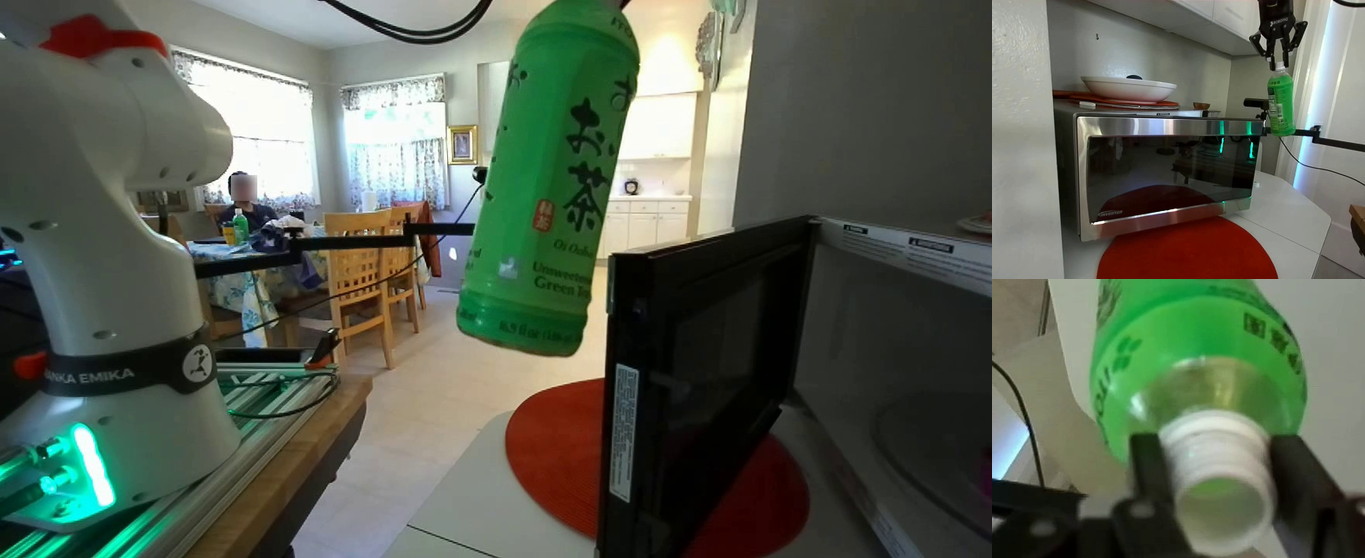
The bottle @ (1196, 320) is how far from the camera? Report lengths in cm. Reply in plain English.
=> The camera is separated from the bottle @ (1196, 320) by 19.8 cm.
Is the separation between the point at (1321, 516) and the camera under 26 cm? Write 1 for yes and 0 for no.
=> 1
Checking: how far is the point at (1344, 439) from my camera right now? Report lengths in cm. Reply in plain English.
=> In camera coordinates, the point at (1344, 439) has a depth of 71.2 cm.
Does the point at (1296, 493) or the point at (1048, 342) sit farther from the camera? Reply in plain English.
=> Of the pair the point at (1296, 493) and the point at (1048, 342), the one farther out is the point at (1048, 342).
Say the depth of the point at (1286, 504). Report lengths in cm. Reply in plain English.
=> The estimated depth of the point at (1286, 504) from the camera is 16.5 cm.
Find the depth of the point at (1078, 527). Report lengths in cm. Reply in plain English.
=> The z-distance from the camera to the point at (1078, 527) is 12.4 cm.
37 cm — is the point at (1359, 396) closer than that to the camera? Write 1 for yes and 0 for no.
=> 0
